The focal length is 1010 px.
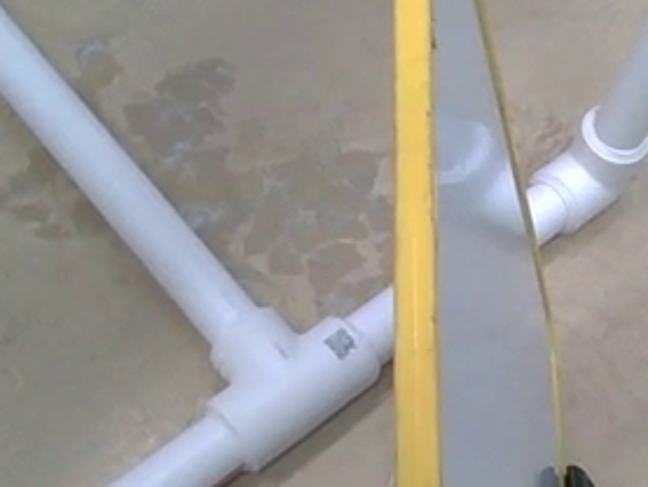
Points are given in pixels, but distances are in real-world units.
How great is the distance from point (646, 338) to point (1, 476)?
0.285 metres

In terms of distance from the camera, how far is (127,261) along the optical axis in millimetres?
455

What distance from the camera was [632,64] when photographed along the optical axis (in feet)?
1.369

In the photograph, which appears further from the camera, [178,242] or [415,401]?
[178,242]

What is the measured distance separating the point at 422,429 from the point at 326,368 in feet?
0.905

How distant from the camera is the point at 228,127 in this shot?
496 millimetres

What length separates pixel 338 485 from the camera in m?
0.411

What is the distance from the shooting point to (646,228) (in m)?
0.494

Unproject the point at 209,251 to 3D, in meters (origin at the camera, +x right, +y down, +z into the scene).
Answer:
(-0.046, 0.005, 0.437)

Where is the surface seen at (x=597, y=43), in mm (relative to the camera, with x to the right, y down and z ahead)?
(151, -110, 552)

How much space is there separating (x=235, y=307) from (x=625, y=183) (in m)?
0.191

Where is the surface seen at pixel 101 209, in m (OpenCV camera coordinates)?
(-0.090, -0.013, 0.447)

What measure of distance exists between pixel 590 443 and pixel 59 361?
0.744ft

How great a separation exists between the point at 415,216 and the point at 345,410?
290mm

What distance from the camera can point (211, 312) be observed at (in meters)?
0.421

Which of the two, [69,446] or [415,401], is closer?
[415,401]

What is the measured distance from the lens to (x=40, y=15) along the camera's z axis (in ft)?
1.698

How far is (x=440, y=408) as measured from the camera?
13.6cm

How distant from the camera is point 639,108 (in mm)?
432

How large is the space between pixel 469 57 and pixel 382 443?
9.59 inches
